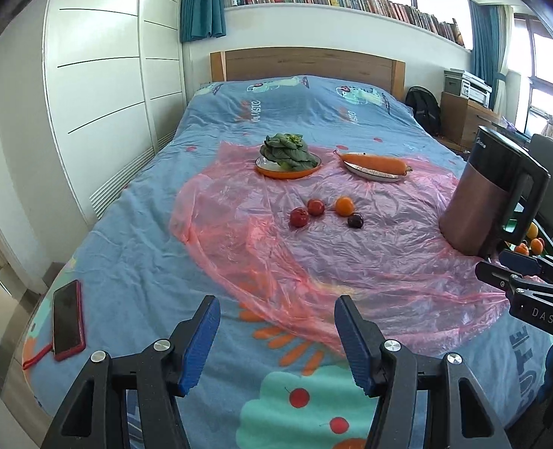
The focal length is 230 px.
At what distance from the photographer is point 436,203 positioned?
44.2 centimetres

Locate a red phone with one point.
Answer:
(68, 321)

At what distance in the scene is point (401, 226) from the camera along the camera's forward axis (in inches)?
15.37

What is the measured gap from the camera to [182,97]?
1592 mm

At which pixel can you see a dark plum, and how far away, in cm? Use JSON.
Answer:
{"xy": [355, 221], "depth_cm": 39.2}

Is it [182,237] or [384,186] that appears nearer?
[182,237]

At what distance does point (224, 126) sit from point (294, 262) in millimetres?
927

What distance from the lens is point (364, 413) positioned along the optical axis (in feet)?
0.532

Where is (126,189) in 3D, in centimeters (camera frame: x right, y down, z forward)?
(-44.1, -11.1, 57.1)

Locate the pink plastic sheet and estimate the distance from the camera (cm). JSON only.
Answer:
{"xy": [312, 258], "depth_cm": 33.6}

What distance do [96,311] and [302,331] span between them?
0.318 meters

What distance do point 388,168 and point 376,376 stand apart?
23.86 inches

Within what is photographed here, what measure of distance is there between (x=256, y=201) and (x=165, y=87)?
149.3 centimetres

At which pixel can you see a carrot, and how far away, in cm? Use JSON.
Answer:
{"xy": [373, 166], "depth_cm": 57.1}

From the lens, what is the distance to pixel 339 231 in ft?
1.262

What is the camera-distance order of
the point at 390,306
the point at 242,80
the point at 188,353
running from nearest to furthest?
1. the point at 188,353
2. the point at 390,306
3. the point at 242,80

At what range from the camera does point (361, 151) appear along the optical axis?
720 mm

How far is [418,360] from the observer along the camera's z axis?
63 mm

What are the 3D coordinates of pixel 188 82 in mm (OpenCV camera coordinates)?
(-745, -1234, 1597)

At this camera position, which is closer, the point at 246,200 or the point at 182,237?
the point at 182,237

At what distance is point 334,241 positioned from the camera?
0.364 metres
